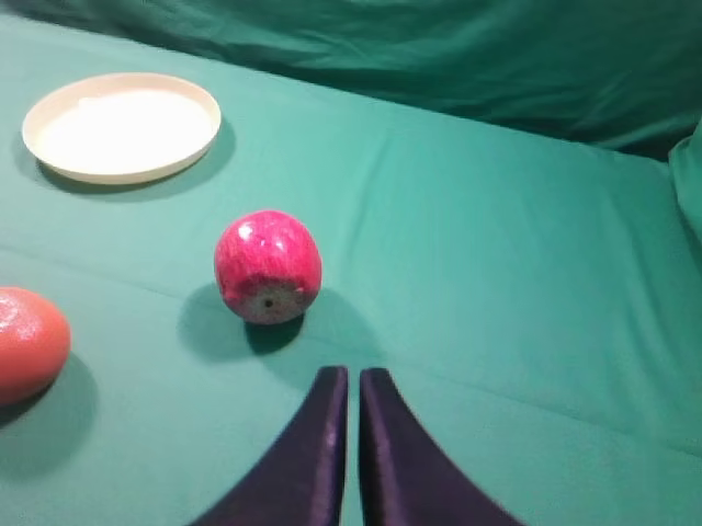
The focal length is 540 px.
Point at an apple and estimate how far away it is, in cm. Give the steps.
Position in the image: (267, 267)
Opposite edges: (251, 214), (285, 321)
Apparent span = sqrt((285 - 251)^2 + (321 - 214)^2) = 112 px
Actual span ≈ 8.1 cm
Distance from the camera = focal length * actual span / apparent span = 540 * 8.1 / 112 = 39.1 cm
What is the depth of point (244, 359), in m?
0.39
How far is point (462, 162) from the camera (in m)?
0.58
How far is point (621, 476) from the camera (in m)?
0.35
